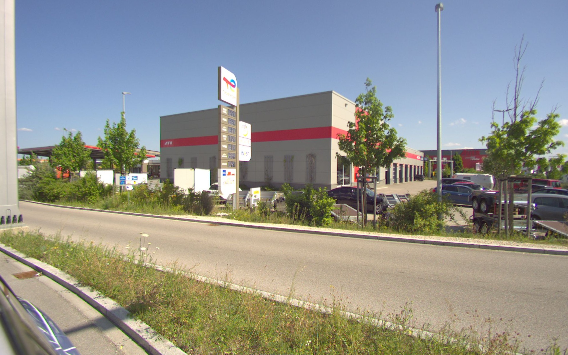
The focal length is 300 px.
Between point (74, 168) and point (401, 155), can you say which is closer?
point (401, 155)

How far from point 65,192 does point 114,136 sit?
5.28 m

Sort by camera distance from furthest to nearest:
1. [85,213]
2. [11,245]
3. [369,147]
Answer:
[85,213] → [369,147] → [11,245]

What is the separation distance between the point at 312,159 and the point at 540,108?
19.0m

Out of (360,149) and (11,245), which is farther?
(360,149)

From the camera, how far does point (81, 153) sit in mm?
22681

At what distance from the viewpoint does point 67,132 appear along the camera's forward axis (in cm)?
2266

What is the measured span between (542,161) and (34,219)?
60.6 feet

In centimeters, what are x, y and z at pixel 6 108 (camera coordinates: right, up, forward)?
(-764, 184, 825)

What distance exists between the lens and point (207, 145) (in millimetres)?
34836

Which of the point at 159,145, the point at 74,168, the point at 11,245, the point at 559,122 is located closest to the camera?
the point at 11,245

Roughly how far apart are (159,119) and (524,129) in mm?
39626

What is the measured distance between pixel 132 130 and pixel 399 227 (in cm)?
1582

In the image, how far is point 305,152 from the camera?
2758 cm

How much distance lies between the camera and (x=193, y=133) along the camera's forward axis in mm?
36278

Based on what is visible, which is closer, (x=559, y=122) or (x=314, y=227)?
(x=559, y=122)

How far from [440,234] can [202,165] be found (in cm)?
3025

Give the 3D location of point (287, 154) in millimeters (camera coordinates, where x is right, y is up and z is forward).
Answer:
(828, 2036, 28690)

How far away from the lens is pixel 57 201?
20646 mm

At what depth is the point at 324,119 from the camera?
1042 inches

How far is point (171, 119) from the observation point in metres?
38.5

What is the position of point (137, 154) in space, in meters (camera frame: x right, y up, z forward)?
(-9.08, 1.38, 18.86)

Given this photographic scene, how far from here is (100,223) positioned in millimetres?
11047
